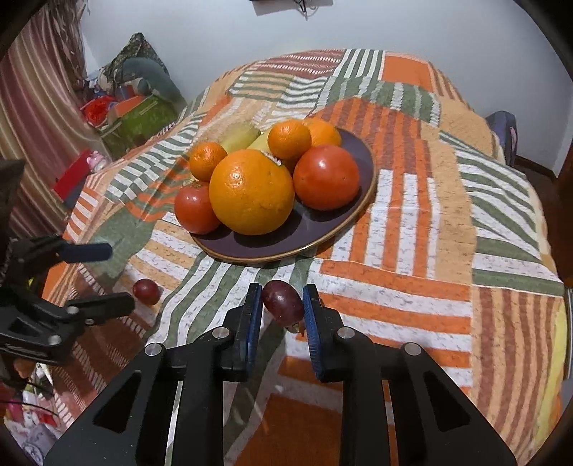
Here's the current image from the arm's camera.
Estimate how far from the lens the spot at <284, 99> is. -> 14.3 inches
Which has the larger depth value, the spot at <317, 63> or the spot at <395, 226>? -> The spot at <317, 63>
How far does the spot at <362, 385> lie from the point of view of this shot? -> 2.0 inches
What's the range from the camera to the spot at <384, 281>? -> 5.2 inches
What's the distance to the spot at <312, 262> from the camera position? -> 5.9 inches
